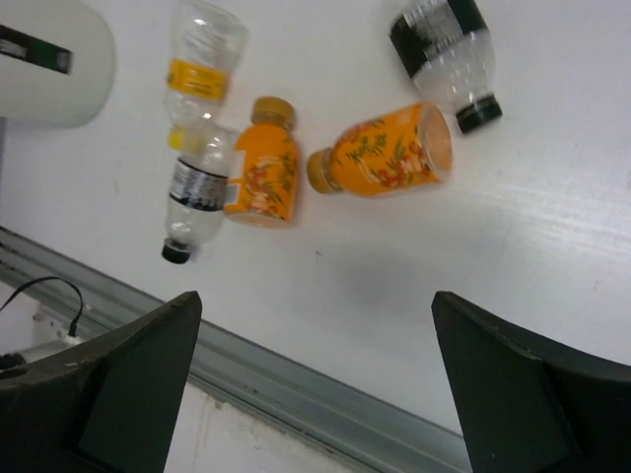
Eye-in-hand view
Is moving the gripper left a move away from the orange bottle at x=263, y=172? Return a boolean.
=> False
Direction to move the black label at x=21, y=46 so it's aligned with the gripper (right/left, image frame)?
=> Right.
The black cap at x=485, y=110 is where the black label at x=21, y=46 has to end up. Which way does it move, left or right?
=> Right.
